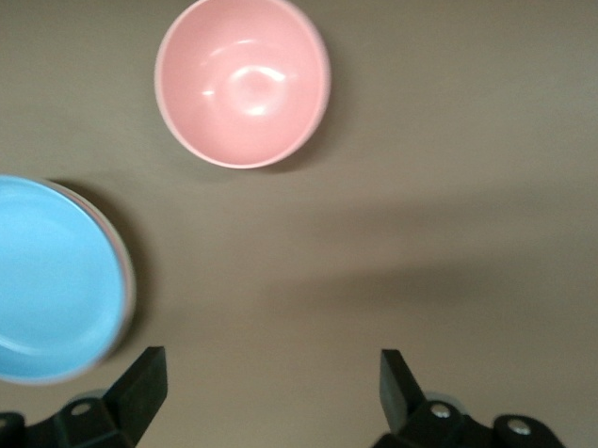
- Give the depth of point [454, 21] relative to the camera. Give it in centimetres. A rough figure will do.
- Approx. 32 cm
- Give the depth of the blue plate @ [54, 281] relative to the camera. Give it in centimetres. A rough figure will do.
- Approx. 37 cm
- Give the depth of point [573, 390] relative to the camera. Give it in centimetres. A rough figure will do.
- Approx. 36 cm
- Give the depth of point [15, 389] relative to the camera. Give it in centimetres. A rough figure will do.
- Approx. 39 cm
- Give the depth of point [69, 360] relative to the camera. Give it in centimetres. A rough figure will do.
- Approx. 36 cm
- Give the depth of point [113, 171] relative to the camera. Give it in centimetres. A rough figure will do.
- Approx. 36 cm
